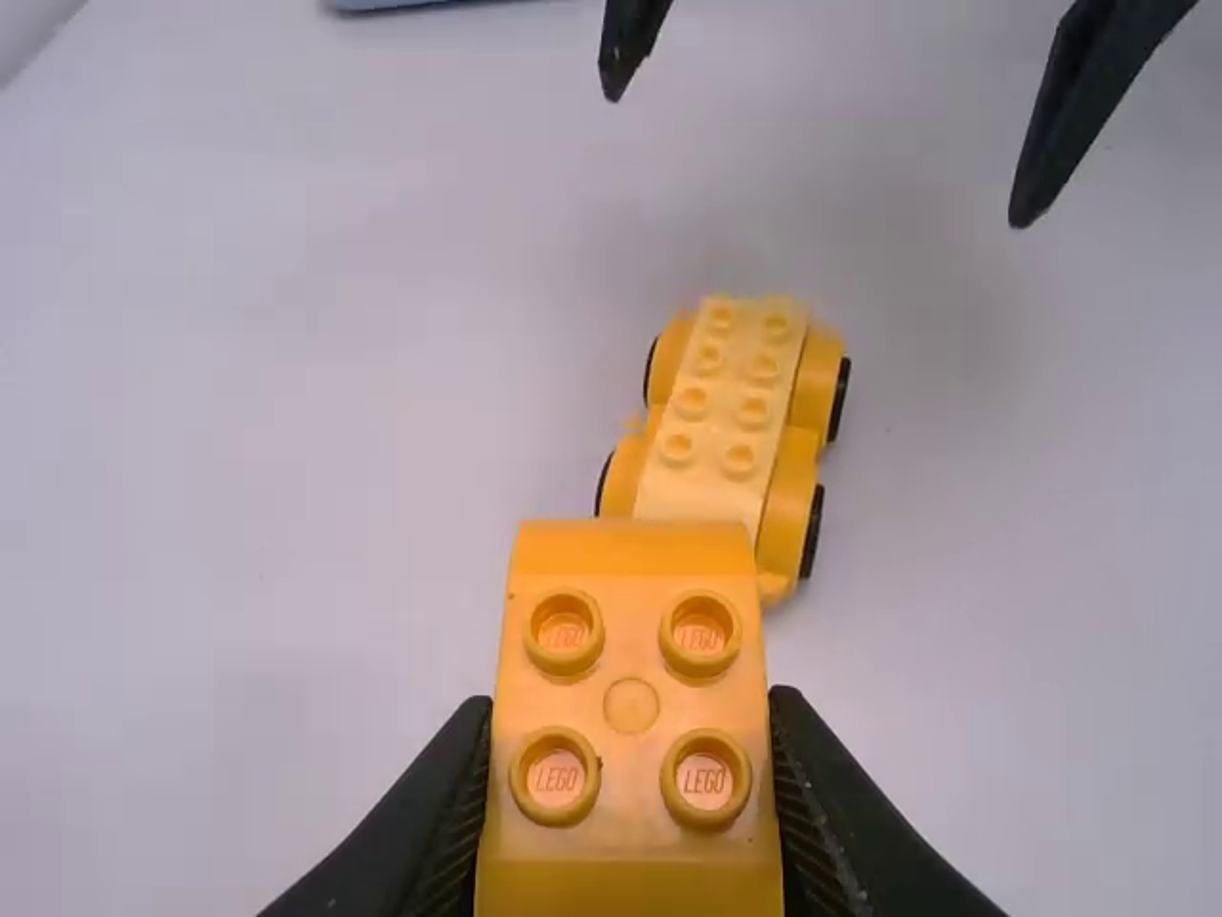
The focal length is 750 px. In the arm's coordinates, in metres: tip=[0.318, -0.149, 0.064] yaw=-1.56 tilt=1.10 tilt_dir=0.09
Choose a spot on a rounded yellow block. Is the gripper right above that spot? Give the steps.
Rounded yellow block: at (631, 709)
Going straight down, the gripper lands at: (631, 736)
Gap right in the picture: about 0.002 m
Gap up in the picture: about 0.000 m
Picture right, in the arm's axes = (cos(yaw), sin(yaw)) = (cos(-1.56), sin(-1.56)) = (0.011, -1.000)
Picture up, in the arm's axes = (-sin(yaw), cos(yaw)) = (1.000, 0.011)
Move = gap right * picture right + gap up * picture up = 0.002 * (0.011, -1.000) + 0.000 * (1.000, 0.011) = (0.000, -0.002) m
New position = tip + move = (0.318, -0.149) + (0.000, -0.002) = (0.318, -0.151) m
Distance to move = sqrt(0.000^2 + (-0.002)^2) = 0.002 m
Lined up (within 0.02 m)? 0.002 < 0.02, so yes
